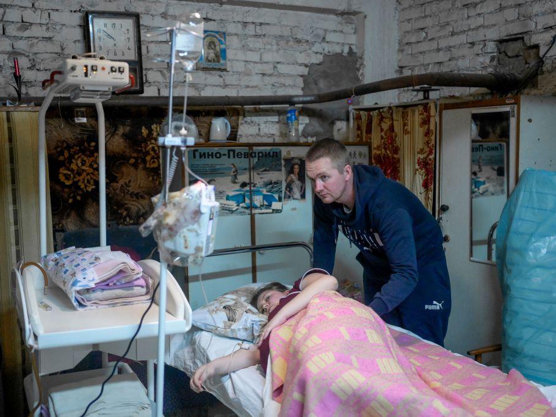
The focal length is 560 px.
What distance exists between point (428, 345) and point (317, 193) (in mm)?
751

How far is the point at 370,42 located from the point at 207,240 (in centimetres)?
324

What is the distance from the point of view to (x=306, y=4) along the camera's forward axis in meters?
3.86

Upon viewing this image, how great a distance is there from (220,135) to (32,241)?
4.46ft

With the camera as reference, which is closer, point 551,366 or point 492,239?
point 551,366

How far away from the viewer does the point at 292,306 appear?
218 centimetres

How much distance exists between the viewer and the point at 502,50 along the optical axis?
337 cm

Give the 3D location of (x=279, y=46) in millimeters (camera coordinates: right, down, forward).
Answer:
(9, -1127, 3863)

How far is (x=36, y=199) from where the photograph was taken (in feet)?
8.41

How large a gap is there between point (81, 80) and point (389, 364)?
4.03 feet

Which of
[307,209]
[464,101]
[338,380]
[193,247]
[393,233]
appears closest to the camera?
[193,247]

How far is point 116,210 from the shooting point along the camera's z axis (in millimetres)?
3390

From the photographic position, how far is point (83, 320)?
157 centimetres

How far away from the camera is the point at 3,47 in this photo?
317cm

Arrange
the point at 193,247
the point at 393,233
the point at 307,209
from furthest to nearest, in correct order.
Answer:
1. the point at 307,209
2. the point at 393,233
3. the point at 193,247

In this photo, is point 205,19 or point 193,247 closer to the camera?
point 193,247

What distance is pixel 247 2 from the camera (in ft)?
12.0

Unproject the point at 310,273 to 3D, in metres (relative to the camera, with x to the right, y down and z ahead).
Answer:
(0.14, 0.28, 2.41)

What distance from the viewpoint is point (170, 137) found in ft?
4.14

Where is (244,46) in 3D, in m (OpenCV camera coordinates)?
(-0.23, -1.09, 3.75)

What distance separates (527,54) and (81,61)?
267 cm

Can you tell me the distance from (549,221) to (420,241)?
0.58 metres
